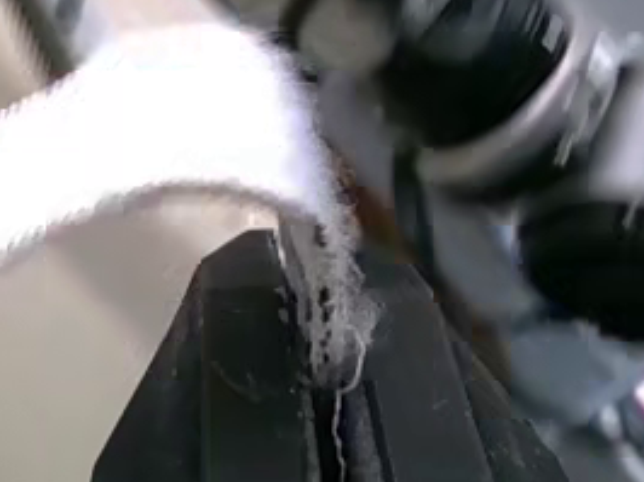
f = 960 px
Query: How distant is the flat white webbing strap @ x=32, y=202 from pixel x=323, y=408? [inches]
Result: ~1.0 inches
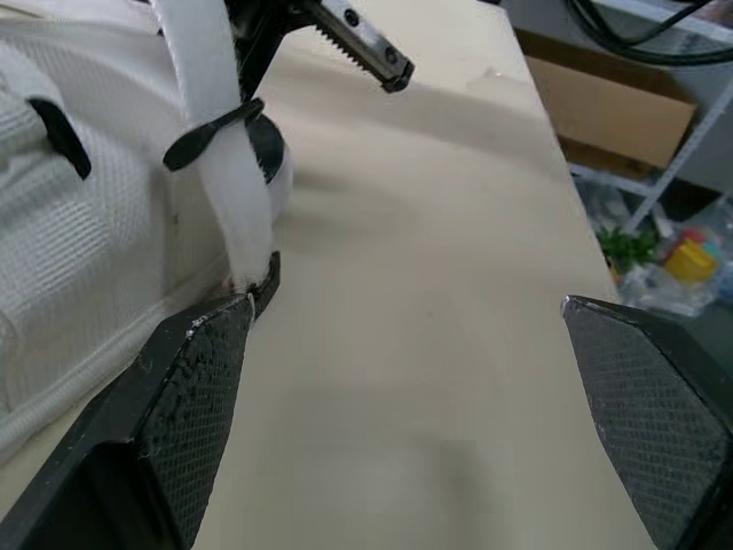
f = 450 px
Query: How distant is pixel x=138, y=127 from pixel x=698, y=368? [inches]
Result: ~4.7 inches
